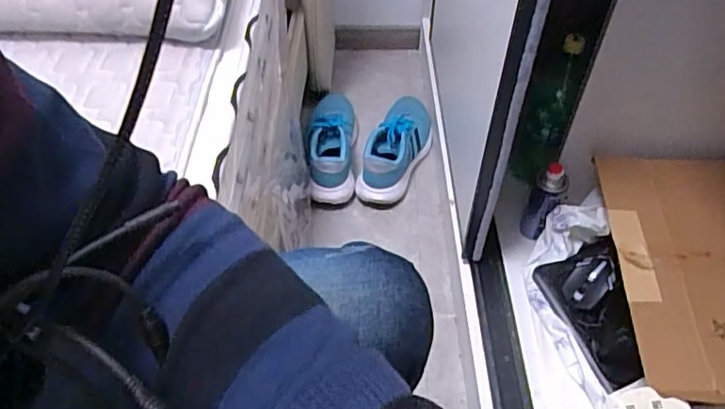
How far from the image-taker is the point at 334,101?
1359 millimetres

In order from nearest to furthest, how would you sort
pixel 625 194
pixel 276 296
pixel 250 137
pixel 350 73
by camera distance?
1. pixel 276 296
2. pixel 250 137
3. pixel 625 194
4. pixel 350 73

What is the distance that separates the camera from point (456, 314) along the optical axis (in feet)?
3.502

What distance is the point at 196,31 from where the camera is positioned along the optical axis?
76.1 cm

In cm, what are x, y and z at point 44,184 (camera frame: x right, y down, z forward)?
(-14.9, -0.9, 27.7)

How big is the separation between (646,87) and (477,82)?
0.773m

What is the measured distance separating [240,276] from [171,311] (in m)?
0.041

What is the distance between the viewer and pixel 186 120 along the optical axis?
70.5cm

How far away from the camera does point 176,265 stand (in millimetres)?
335

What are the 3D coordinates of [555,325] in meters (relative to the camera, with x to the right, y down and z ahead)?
(0.297, 0.186, 0.904)

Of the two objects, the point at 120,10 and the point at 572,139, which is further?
the point at 572,139

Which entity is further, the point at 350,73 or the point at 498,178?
the point at 350,73

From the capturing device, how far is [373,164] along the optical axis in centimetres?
120.5

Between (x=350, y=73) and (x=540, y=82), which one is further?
(x=350, y=73)

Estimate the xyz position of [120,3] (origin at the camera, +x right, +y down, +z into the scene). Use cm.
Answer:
(-31.0, -25.8, 75.7)

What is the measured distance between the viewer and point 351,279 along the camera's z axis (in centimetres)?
42.4

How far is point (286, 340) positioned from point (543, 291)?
70.8cm

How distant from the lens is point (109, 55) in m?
0.802

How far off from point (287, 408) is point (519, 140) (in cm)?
81.5

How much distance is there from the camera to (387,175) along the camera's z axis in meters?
1.207

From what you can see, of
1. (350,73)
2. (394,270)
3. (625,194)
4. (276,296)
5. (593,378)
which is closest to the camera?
(276,296)

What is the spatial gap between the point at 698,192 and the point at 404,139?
0.561m

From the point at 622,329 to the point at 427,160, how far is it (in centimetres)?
59.9
